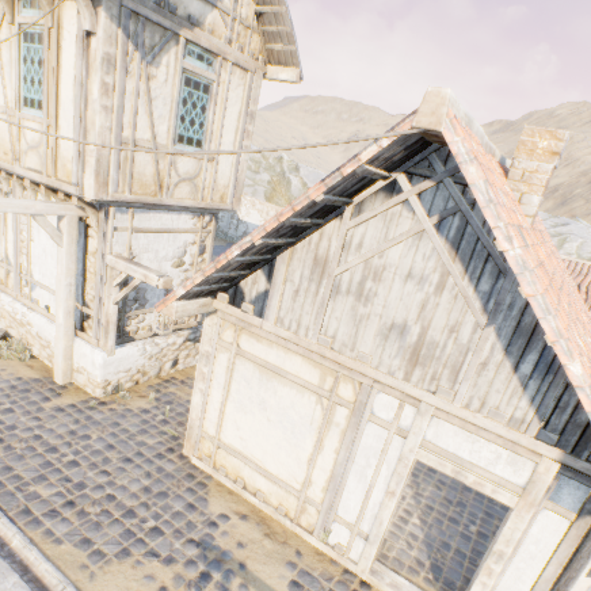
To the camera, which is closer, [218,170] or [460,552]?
[460,552]

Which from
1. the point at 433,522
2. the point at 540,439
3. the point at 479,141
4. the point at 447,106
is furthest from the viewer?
the point at 433,522

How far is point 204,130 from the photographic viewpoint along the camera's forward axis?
30.3 feet

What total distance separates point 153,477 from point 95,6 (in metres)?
7.35

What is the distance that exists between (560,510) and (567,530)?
0.80ft

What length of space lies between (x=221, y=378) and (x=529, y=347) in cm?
445

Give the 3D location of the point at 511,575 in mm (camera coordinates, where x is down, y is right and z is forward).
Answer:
(3370, 2593, 4924)

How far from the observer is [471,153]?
3949 millimetres

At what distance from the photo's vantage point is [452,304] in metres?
4.90

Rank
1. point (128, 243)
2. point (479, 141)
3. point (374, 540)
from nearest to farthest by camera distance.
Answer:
point (479, 141)
point (374, 540)
point (128, 243)

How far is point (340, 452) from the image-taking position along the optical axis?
233 inches

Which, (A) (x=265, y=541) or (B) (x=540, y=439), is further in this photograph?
(A) (x=265, y=541)

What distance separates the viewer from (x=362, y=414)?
18.7ft

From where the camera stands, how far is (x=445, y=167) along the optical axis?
4.84 metres

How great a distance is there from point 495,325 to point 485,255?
749 millimetres

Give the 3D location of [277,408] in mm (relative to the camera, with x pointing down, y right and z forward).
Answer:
(1752, -286, 6448)

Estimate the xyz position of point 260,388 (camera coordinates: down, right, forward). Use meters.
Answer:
(1.46, -0.54, 6.57)

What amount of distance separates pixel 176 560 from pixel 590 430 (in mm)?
5242

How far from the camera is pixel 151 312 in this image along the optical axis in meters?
9.66

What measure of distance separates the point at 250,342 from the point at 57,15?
5895 millimetres

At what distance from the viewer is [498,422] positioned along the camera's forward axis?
4729 millimetres

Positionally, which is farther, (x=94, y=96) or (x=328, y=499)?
(x=94, y=96)

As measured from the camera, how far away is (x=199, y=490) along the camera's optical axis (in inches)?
271
